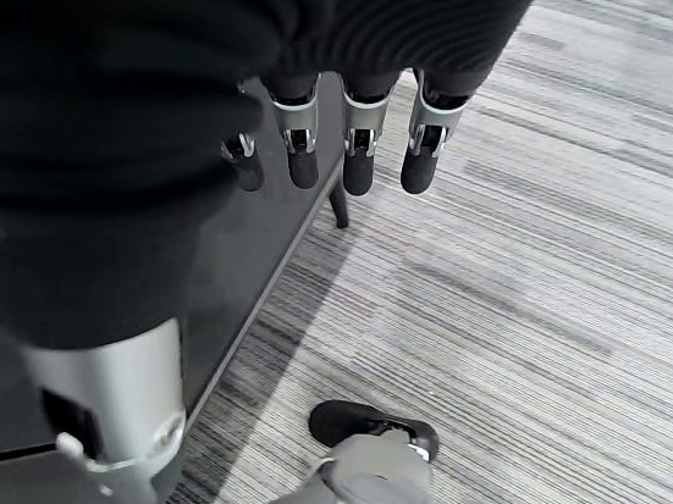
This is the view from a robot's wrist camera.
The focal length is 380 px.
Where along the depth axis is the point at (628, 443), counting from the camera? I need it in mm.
525 millimeters
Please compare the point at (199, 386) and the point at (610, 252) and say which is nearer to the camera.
the point at (199, 386)
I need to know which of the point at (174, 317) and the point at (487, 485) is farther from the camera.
the point at (487, 485)
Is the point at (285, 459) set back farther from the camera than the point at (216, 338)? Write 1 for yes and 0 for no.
1
